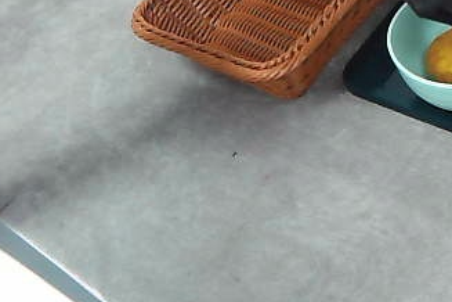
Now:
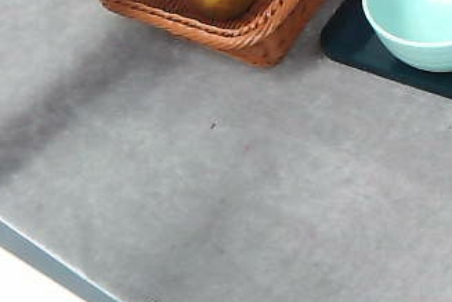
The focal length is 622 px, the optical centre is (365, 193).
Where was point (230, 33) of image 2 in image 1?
[256, 66]
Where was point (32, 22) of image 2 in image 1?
[63, 45]
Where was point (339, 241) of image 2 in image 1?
[354, 275]
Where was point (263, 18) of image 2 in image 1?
[289, 53]
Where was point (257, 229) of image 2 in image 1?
[273, 258]
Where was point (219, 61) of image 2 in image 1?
[243, 91]
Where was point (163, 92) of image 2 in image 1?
[188, 119]
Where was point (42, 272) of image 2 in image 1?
[59, 291]
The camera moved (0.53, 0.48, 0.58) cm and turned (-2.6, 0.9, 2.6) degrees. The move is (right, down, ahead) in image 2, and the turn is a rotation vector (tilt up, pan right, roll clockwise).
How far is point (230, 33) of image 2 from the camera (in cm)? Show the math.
In image 1: (256, 66)
Lens distortion: small
With the camera's turn undone = (256, 66) rotated by (2.6, -0.9, -2.6) degrees = (238, 41)
Shift in x = 238 - 230 = 8 px, too small to triangulate
Estimated depth: about 47.5 cm
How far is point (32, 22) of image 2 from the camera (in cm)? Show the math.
In image 1: (63, 45)
Lens distortion: small
With the camera's turn undone = (63, 45) rotated by (2.6, -0.9, -2.6) degrees = (40, 28)
Shift in x = 40 - 32 = 8 px, too small to triangulate
Estimated depth: about 64.9 cm
